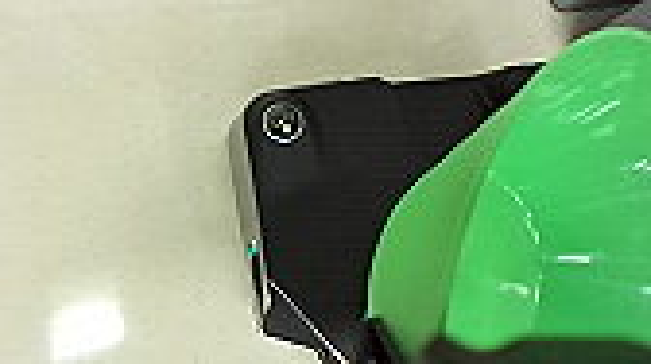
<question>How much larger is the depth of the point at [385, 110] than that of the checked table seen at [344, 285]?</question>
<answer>I don't see any checked table in this image.</answer>
